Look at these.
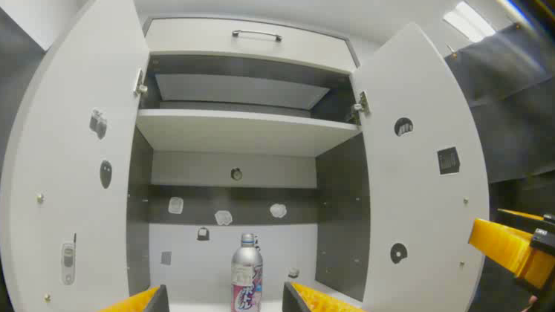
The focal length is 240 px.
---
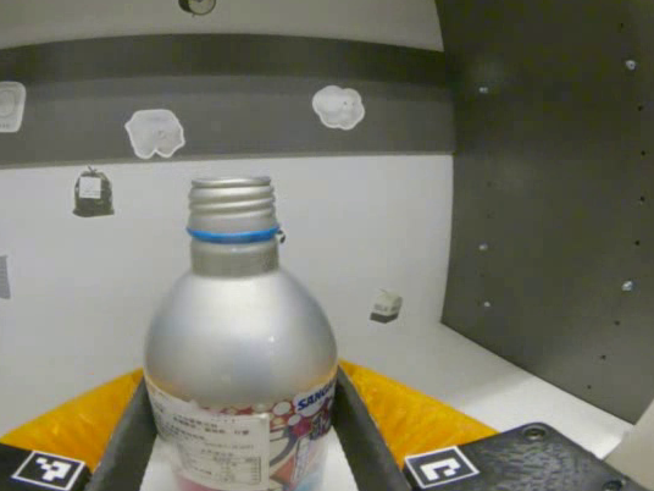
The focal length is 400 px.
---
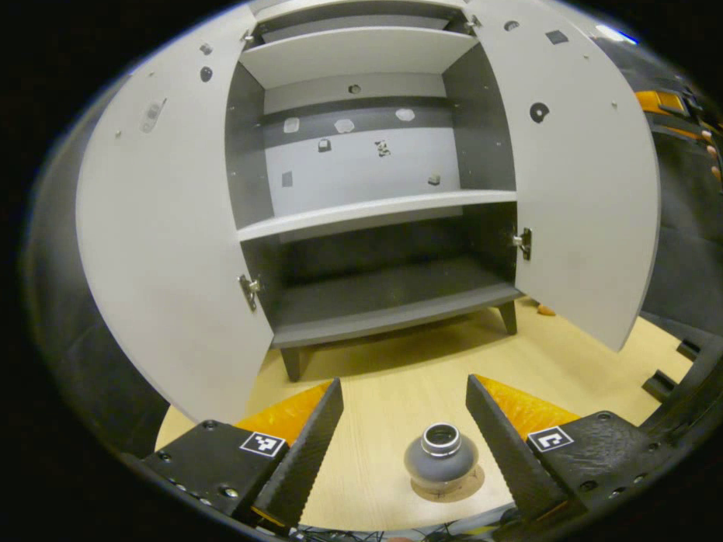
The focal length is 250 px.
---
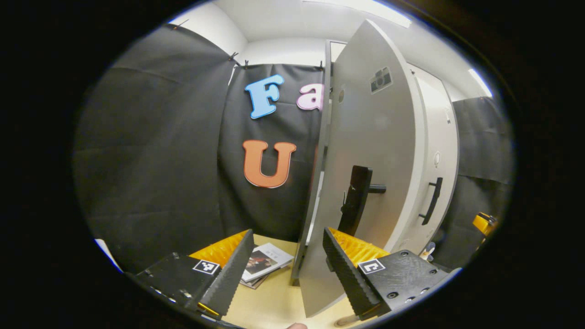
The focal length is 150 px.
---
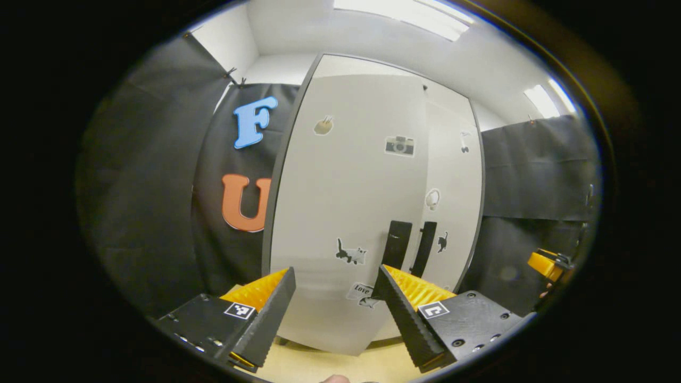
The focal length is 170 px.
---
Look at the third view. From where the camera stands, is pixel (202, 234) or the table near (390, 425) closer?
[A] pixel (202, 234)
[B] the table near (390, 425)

A

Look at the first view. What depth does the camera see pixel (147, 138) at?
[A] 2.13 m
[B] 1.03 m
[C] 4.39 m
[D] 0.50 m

D

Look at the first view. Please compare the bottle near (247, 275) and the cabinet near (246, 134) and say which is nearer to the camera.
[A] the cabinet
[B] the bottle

B

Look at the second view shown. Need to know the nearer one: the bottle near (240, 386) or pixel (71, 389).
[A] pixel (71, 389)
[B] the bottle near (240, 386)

B

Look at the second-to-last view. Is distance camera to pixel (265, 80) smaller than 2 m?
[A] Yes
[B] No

A

